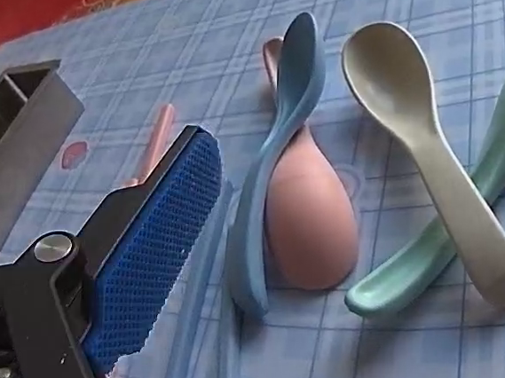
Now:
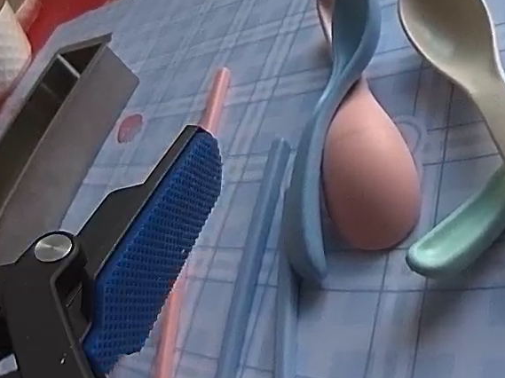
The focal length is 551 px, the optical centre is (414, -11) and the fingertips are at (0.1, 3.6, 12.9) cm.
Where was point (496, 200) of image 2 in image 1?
[430, 248]
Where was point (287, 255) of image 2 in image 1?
[229, 291]
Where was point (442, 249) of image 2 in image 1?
[379, 292]
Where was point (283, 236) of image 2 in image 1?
[226, 272]
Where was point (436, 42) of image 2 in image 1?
[377, 94]
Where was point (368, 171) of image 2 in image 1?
[309, 215]
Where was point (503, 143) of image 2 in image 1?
[438, 195]
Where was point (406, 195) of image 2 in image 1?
[344, 239]
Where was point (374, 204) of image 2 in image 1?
[314, 246]
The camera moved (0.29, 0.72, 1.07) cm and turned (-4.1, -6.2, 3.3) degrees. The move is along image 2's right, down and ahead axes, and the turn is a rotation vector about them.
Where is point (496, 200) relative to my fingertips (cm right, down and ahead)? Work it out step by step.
Same point in image 1: (430, 248)
Lens distortion: too large to triangulate
Estimated depth ~ 16.2 cm
Right of the camera ~ 2.6 cm
Down from the camera ~ 6.6 cm
Offset = (right, down, depth) - fingertips = (2.6, 6.6, 16.2) - (0.1, 3.6, 12.9) = (2.5, 3.0, 3.3) cm
If I closed now, would that point be between the fingertips? no
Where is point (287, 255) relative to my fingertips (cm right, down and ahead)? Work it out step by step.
Same point in image 1: (229, 291)
Lens distortion: too large to triangulate
Estimated depth ~ 17.9 cm
Right of the camera ~ -4.6 cm
Down from the camera ~ 9.7 cm
Offset = (right, down, depth) - fingertips = (-4.6, 9.7, 17.9) - (0.1, 3.6, 12.9) = (-4.7, 6.1, 5.0) cm
If I closed now, would that point be between the fingertips? no
